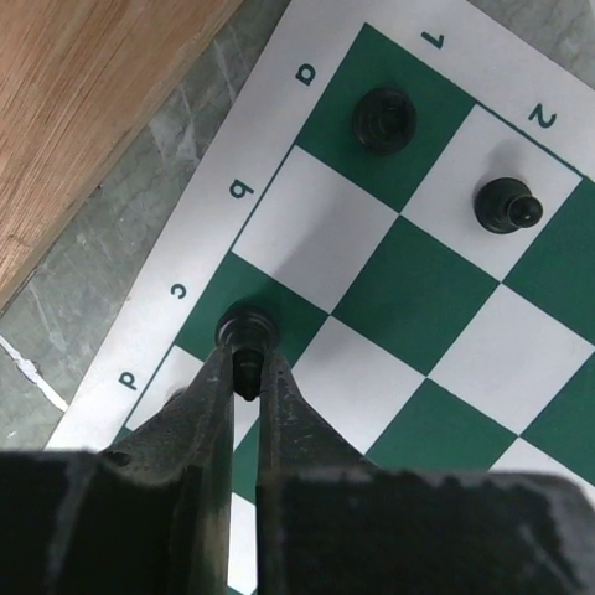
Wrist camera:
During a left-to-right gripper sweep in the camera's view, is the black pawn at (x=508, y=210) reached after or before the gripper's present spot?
after
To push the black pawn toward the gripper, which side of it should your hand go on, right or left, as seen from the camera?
right
